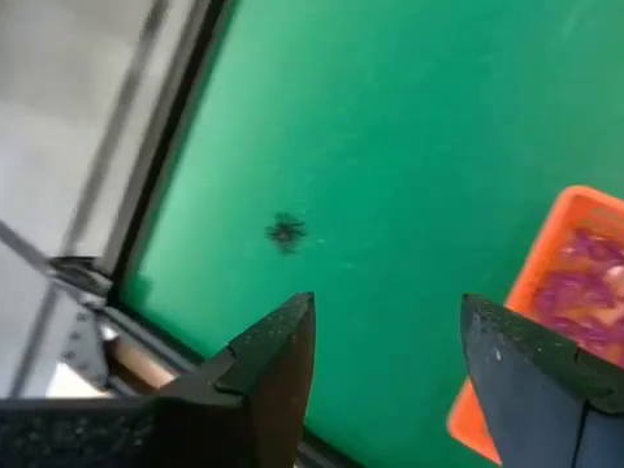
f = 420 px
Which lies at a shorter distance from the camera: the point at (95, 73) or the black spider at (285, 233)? the black spider at (285, 233)
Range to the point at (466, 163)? 284 mm
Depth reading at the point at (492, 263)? 274 mm
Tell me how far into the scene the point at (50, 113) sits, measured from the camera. 1724 mm
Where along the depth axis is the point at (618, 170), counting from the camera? 244 mm
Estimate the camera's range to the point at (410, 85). 302 mm
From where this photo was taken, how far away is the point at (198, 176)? 384 mm
